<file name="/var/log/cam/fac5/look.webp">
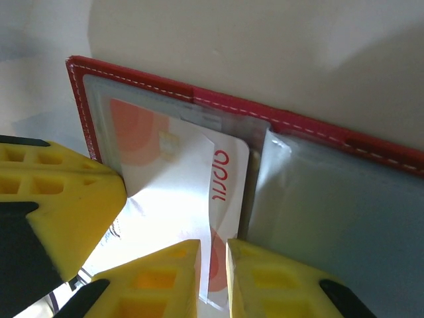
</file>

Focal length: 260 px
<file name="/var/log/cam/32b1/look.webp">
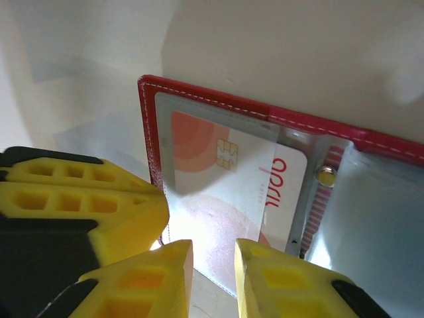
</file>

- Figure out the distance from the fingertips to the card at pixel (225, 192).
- 2.3 cm
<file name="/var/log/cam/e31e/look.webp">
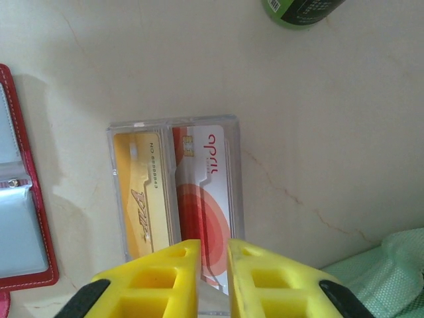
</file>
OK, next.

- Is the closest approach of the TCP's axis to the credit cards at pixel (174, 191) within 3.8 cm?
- yes
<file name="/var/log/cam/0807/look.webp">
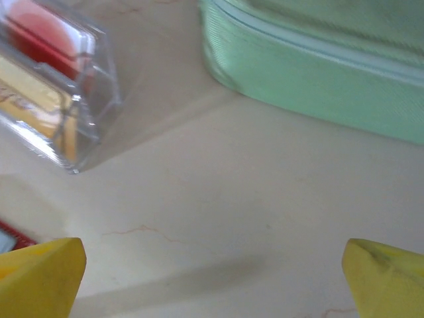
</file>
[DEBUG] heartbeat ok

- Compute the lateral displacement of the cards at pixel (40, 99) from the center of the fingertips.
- left 9.9 cm
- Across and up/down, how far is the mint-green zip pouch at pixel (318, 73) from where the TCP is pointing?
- right 5.3 cm, up 5.2 cm
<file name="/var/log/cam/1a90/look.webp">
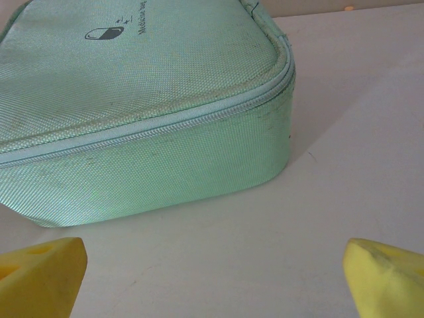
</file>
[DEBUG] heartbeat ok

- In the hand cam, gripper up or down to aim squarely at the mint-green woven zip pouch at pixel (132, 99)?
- up
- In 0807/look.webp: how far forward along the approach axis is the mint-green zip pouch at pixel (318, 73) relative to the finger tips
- 6.9 cm
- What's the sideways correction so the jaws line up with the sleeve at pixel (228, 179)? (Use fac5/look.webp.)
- right 0.4 cm
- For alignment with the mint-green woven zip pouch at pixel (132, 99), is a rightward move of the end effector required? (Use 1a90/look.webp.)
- no
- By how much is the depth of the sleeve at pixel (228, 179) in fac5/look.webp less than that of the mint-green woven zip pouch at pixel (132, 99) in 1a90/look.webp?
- 5.8 cm
